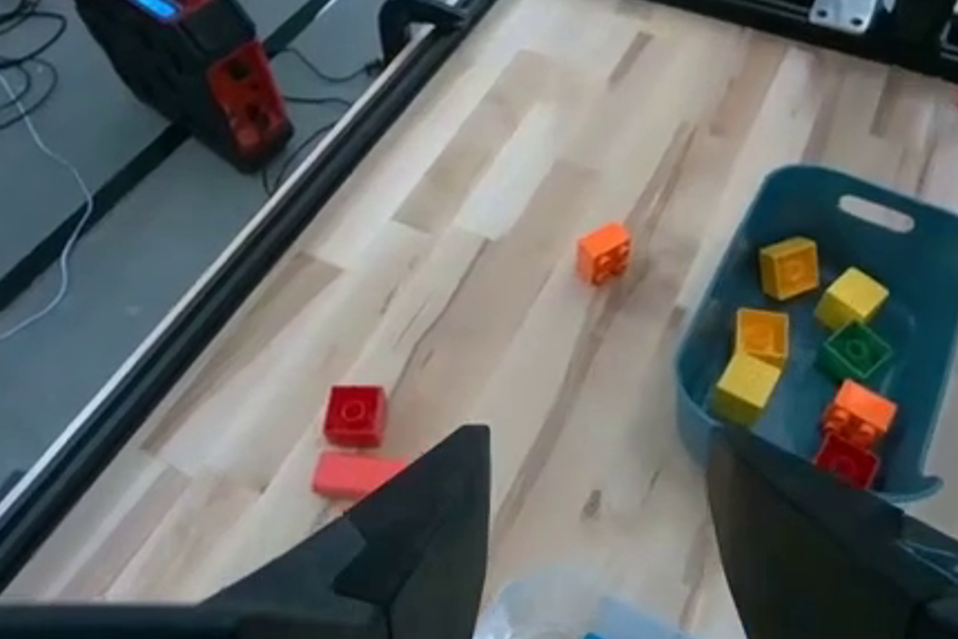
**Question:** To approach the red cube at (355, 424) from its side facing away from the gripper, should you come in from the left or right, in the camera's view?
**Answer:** left

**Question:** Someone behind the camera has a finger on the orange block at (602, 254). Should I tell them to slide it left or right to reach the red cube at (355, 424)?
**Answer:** left

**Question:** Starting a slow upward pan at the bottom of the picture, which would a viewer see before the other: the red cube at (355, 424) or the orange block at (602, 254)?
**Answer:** the red cube

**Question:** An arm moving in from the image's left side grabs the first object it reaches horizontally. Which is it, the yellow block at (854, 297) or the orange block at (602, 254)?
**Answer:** the orange block

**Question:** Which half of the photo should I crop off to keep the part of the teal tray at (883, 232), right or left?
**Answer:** left

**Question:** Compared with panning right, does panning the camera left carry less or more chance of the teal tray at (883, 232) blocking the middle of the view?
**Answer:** less

